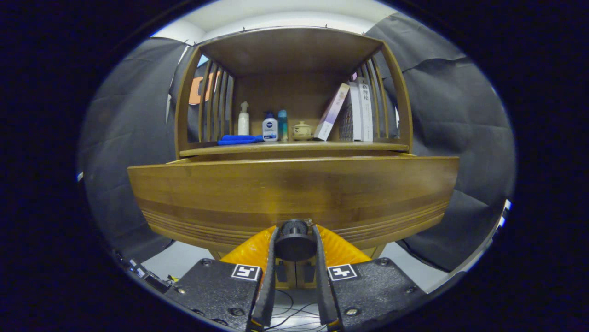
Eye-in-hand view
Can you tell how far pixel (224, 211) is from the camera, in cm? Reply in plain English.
The camera is separated from pixel (224, 211) by 14.9cm.
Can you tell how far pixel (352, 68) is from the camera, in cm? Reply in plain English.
The camera is separated from pixel (352, 68) by 44.7cm.
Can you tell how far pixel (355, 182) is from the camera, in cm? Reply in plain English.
The camera is separated from pixel (355, 182) by 14.7cm.
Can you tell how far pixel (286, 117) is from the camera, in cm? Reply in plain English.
The camera is separated from pixel (286, 117) by 58.5cm.
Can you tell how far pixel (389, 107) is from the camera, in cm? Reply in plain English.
The camera is separated from pixel (389, 107) by 86.0cm.
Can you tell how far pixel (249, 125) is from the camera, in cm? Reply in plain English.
The camera is separated from pixel (249, 125) by 61.3cm.
